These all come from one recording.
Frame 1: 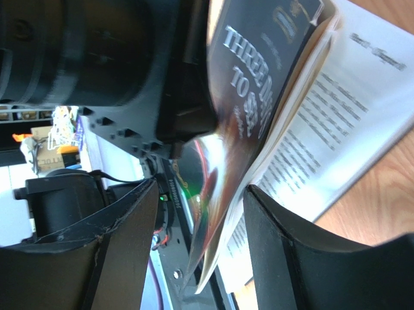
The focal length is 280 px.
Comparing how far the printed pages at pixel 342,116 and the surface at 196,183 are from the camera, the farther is the surface at 196,183.
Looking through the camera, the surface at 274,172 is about 0.19m away.
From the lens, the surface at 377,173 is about 0.13m away.
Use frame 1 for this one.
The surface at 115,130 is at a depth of 0.15m.
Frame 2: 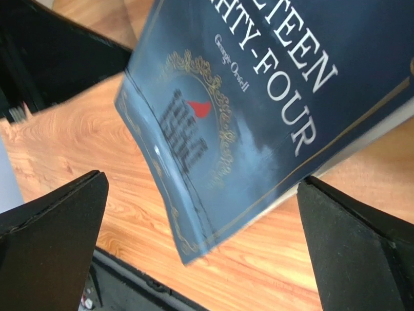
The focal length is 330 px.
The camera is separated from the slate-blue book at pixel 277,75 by 0.15m.
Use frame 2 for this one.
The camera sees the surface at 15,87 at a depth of 0.20m.
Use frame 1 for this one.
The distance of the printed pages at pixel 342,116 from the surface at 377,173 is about 0.03m.
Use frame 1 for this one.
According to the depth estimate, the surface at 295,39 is 0.15m from the camera.
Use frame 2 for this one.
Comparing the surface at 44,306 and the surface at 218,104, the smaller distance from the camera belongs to the surface at 44,306.
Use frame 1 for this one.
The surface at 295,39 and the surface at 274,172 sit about 0.09m from each other.
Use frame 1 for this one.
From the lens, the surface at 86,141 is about 0.66m away.
